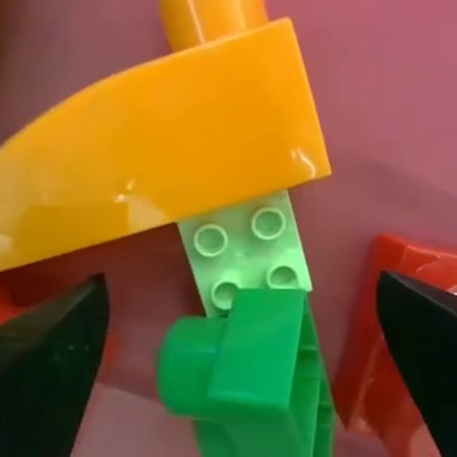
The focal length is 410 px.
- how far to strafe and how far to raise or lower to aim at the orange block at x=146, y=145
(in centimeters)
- left by 2.6 cm and up by 3.9 cm
